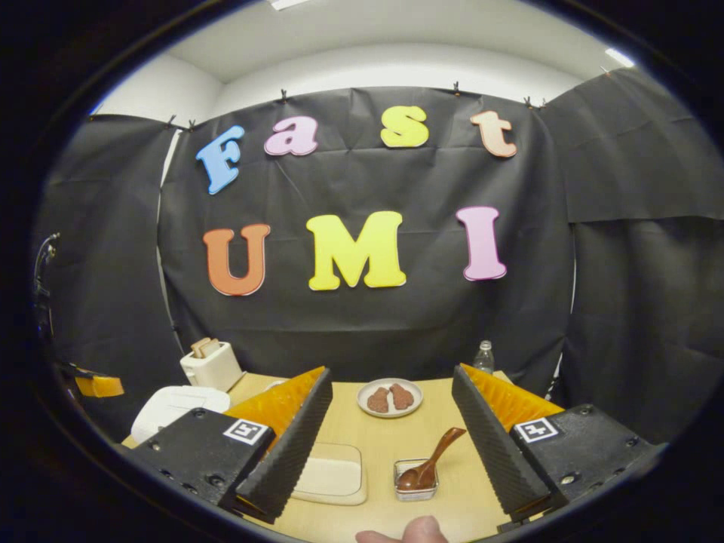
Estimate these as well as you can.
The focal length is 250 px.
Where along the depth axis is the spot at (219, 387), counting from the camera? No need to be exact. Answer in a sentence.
Its depth is about 622 mm.

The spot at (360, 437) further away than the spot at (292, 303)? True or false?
false

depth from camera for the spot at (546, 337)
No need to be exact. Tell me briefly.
About 777 mm.

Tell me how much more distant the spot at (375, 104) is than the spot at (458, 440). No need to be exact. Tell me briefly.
Something like 454 mm.

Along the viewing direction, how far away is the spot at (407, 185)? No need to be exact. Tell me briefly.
Maybe 870 mm.

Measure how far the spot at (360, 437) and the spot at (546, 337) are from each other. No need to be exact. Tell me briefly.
Straight line: 862 mm.

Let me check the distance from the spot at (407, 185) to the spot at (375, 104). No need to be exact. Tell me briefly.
About 518 mm.

